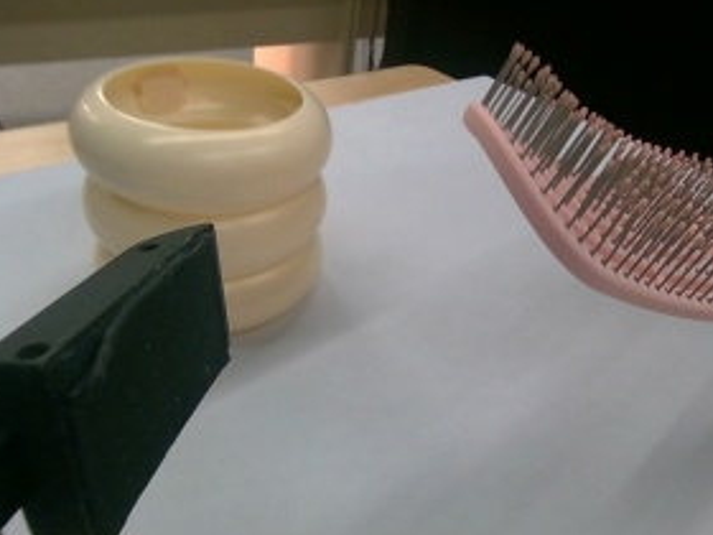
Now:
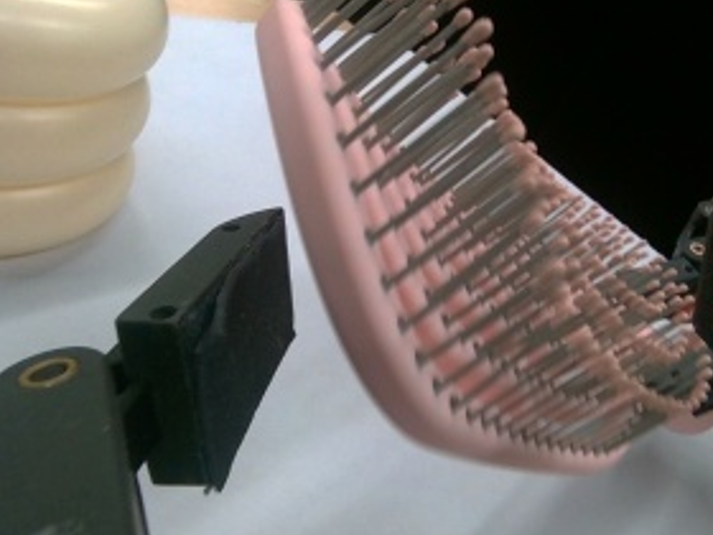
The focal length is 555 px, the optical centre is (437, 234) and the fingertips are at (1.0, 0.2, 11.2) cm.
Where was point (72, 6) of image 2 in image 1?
[269, 134]
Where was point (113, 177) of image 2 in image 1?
[309, 255]
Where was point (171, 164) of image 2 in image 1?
[339, 235]
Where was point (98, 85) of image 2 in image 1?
[290, 188]
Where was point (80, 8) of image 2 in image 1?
[274, 134]
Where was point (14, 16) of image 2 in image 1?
[231, 152]
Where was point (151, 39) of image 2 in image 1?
[323, 143]
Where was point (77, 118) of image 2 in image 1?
[280, 215]
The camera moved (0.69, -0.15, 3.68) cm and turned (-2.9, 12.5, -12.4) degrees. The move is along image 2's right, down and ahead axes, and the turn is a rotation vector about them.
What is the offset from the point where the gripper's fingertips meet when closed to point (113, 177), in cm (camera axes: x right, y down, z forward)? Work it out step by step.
Same point in image 1: (309, 255)
Lens distortion: small
Corrected for the turn = (309, 255) rotated by (2.9, -12.5, 12.4) degrees = (175, 184)
Shift in x = 175 − 113 = 62 px
Pixels from centre = 175 − 437 = -262 px
Depth = (focal length × move right − pixels from centre × move ahead) / shift = (555 × 0.69 − (-262) × 3.68) / 62 = (382.95 − (-964.16)) / 62 = 1347.11 / 62 = 21.7 cm
Right of the camera ≈ -12.8 cm
Down from the camera ≈ -2.3 cm
From the fingertips = (right, down, depth) − fingertips = (-12.8, -2.3, 21.7) − (1.0, 0.2, 11.2) = (-13.8, -2.5, 10.5) cm
Between the fingers? no
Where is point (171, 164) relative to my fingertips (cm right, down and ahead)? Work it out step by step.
Same point in image 1: (339, 235)
Lens distortion: small
Corrected for the turn = (339, 235) rotated by (2.9, -12.5, 12.4) degrees = (213, 170)
Shift in x = 213 − 171 = 42 px
Pixels from centre = 213 − 437 = -224 px
Depth = (focal length × move right − pixels from centre × move ahead) / shift = (555 × 0.69 − (-224) × 3.68) / 42 = (382.95 − (-824.32)) / 42 = 1207.27 / 42 = 28.7 cm
Right of the camera = (x − centre x) × depth / focal length = (171 − 437) × 28.7 / 555 = -13.8 cm
Down from the camera = (y − centre y) × depth / focal length = (164 − 234) × 28.7 / 555 = -3.6 cm
From the fingertips = (right, down, depth) − fingertips = (-13.8, -3.6, 28.7) − (1.0, 0.2, 11.2) = (-14.8, -3.8, 17.5) cm
Between the fingers? no
